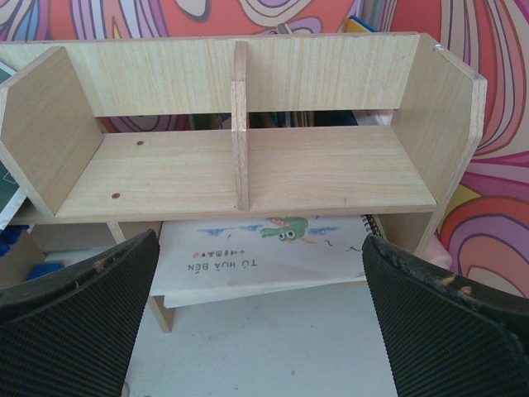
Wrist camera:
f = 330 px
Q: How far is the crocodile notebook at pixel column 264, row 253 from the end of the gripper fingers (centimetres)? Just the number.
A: 26.9
